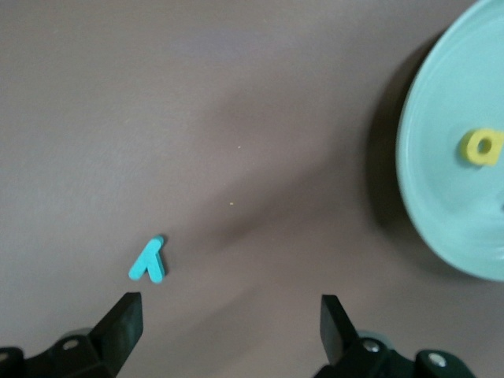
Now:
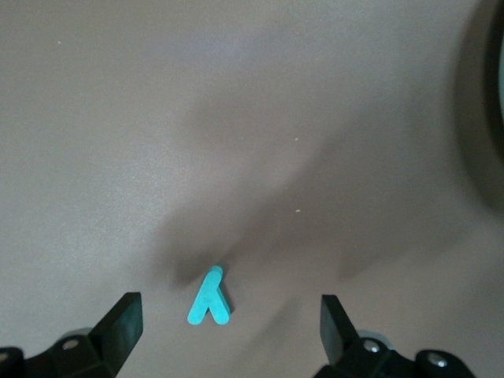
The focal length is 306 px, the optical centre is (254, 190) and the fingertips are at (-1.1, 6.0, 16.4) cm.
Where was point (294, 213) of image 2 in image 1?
[229, 205]
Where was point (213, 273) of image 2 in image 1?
[155, 241]
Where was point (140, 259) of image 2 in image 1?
[97, 221]
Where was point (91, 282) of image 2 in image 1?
[53, 233]
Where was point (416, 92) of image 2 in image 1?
[340, 126]
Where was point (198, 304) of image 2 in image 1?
[139, 263]
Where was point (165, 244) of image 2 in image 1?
[120, 211]
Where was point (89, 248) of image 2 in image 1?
[56, 204]
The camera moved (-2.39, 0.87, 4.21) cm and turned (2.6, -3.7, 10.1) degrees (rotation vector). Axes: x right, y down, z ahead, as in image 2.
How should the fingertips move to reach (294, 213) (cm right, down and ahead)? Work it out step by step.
In image 1: (229, 205)
Lens distortion: small
Without the rotation = (229, 205) rotated by (-2.6, 3.7, -10.1) degrees = (253, 221)
Parallax in x = 253 − 294 = -41 px
Pixels from centre = 253 − 254 = -1 px
Depth = (focal length × move right − pixels from centre × move ahead) / parallax = (306 × (-2.39) − (-1) × 4.21) / (-41) = (-731.34 − (-4.21)) / (-41) = -727.13 / (-41) = 17.7 cm
Right of the camera = (x − centre x) × depth / focal length = (294 − 254) × 17.7 / 306 = 2.3 cm
Down from the camera = (y − centre y) × depth / focal length = (213 − 190) × 17.7 / 306 = 1.3 cm
From the fingertips = (right, down, depth) − fingertips = (2.3, 1.3, 17.7) − (-1.1, 6.0, 16.4) = (3.4, -4.7, 1.3) cm
Between the fingers? no
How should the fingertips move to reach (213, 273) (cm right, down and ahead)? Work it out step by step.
In image 1: (155, 241)
Lens distortion: small
Without the rotation = (155, 241) rotated by (-2.6, 3.7, -10.1) degrees = (187, 269)
Parallax in x = 187 − 213 = -26 px
Pixels from centre = 187 − 254 = -67 px
Depth = (focal length × move right − pixels from centre × move ahead) / parallax = (306 × (-2.39) − (-67) × 4.21) / (-26) = (-731.34 − (-282.07)) / (-26) = -449.27 / (-26) = 17.3 cm
Right of the camera = (x − centre x) × depth / focal length = (213 − 254) × 17.3 / 306 = -2.3 cm
Down from the camera = (y − centre y) × depth / focal length = (273 − 190) × 17.3 / 306 = 4.7 cm
From the fingertips = (right, down, depth) − fingertips = (-2.3, 4.7, 17.3) − (-1.1, 6.0, 16.4) = (-1.2, -1.3, 0.9) cm
Between the fingers? maybe
